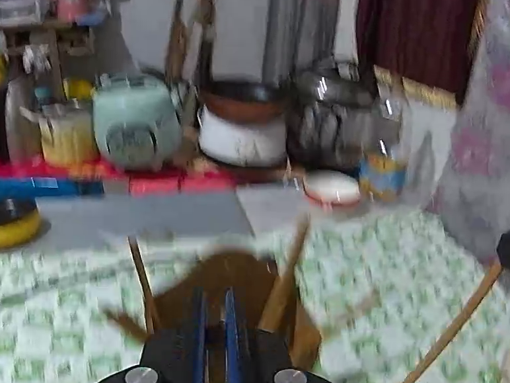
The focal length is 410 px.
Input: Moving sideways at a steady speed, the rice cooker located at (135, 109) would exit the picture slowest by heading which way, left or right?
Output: right
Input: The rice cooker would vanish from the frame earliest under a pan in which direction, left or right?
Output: right
